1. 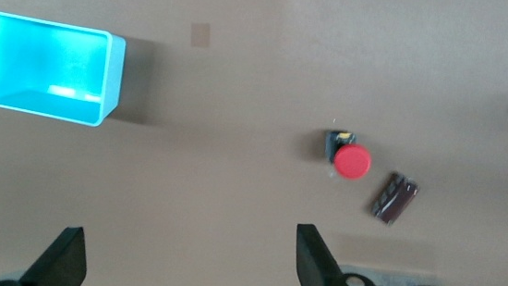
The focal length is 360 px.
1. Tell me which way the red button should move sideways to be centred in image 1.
left
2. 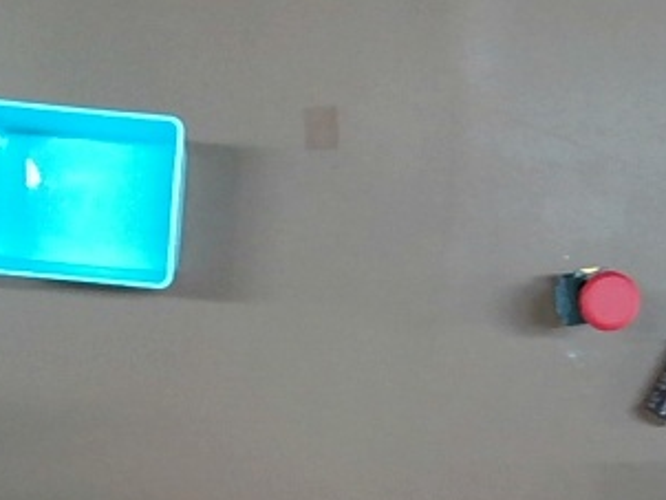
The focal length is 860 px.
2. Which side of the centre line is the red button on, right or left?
right
